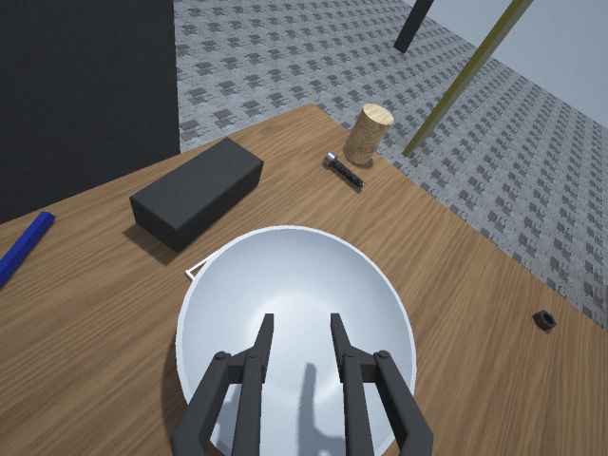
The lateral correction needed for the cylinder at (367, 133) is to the right.
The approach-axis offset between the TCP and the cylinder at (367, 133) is 17.3 cm.
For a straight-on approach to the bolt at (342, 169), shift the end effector 4.5 cm right and 8.7 cm up.
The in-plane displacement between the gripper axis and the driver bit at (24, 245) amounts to 17.5 cm left and 4.3 cm up.
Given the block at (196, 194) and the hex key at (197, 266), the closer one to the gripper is the hex key.
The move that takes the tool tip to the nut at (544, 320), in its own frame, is 23.5 cm right, 5.6 cm down and 9.4 cm forward.
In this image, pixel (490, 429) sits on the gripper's right.
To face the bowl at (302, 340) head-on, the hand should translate 0.0 cm right and 2.9 cm down.
